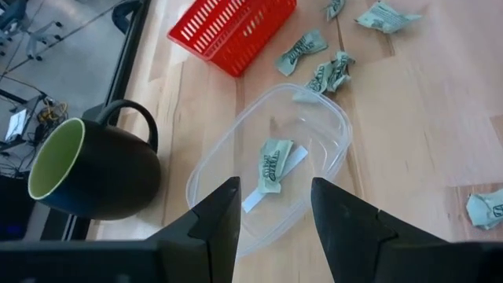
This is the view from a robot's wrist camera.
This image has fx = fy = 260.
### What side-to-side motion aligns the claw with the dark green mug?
left 16.3 cm

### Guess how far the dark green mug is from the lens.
23.0 cm

